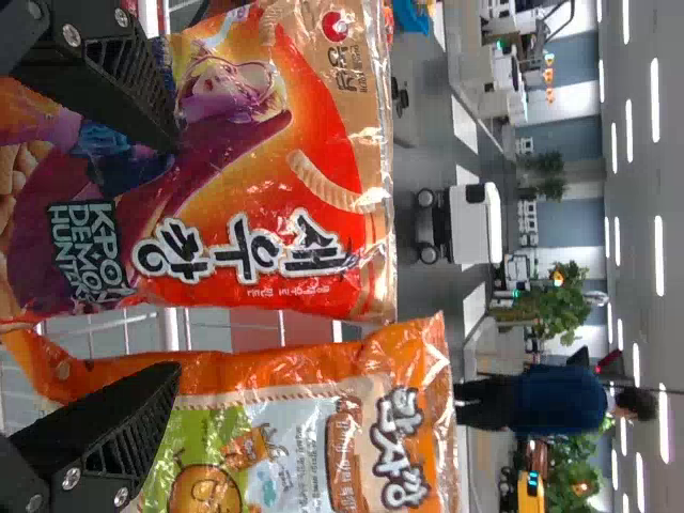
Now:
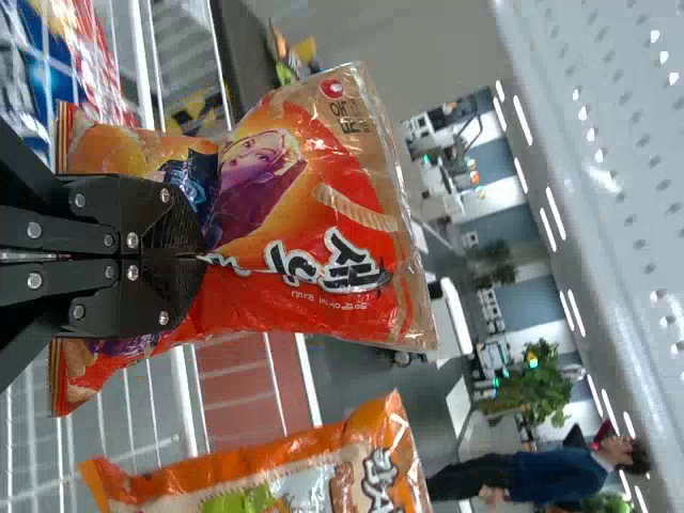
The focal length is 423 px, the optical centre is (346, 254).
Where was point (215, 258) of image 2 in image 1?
moved
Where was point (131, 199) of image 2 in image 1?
moved
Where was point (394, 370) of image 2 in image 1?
[417, 266]
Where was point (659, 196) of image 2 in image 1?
out of view
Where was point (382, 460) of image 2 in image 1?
[403, 402]
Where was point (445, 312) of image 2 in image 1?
[482, 217]
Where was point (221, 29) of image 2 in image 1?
out of view
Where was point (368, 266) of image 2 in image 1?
moved
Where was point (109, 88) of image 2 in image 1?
out of view
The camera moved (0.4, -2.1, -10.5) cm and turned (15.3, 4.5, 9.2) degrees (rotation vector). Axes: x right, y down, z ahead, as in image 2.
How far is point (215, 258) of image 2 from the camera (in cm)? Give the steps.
In image 1: it moved, so can't triangulate
Depth by eye ≈ 15.6 cm
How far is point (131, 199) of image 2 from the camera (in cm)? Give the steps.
In image 1: it moved, so can't triangulate
Depth by eye ≈ 12.7 cm
